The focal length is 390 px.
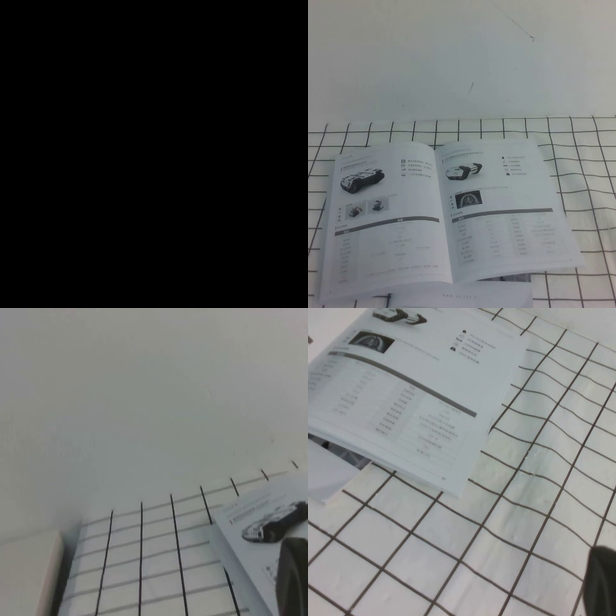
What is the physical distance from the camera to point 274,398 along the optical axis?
58.1cm

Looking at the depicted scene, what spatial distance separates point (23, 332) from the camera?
51.3 cm

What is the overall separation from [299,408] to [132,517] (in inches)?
11.91

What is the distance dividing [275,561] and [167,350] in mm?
314

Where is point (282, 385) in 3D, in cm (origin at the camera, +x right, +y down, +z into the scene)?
(18.9, -11.2, 57.4)

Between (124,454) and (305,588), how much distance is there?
522mm

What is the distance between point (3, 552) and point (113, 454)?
0.227m

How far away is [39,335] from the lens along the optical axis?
51.6 centimetres

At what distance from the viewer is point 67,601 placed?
0.456m

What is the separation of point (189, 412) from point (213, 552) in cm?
21.7

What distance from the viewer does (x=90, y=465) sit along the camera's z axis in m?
0.598

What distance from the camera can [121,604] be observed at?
1.401 ft

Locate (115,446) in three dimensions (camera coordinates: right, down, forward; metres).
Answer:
(-0.059, -0.024, 0.589)

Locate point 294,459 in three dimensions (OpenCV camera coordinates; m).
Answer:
(0.225, -0.004, 0.621)

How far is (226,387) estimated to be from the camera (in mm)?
569

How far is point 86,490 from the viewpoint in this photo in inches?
24.22

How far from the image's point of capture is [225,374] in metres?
0.561

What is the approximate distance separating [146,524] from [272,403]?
10.30 inches
